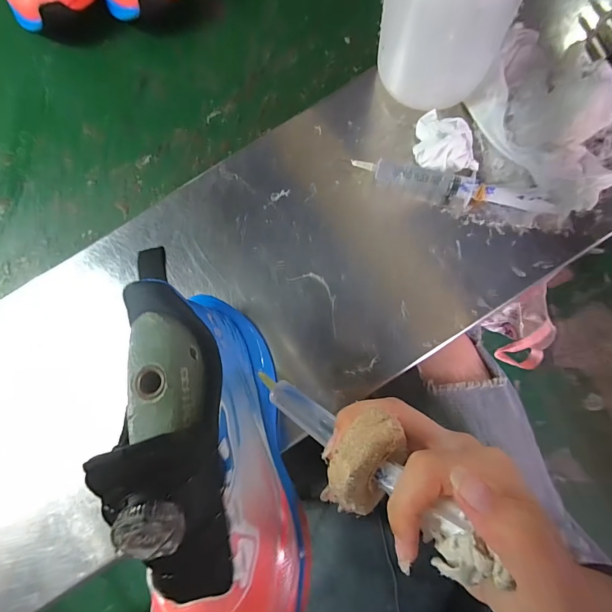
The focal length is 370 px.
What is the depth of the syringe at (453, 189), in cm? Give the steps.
Edges: (351, 165), (555, 206)
True span ~ 16.5 cm
Apparent span = sqrt((555 - 351)**2 + (206 - 165)**2) = 208 px
Depth = focal length * true span / apparent span = 370 * 16.5 / 208 = 29.4 cm
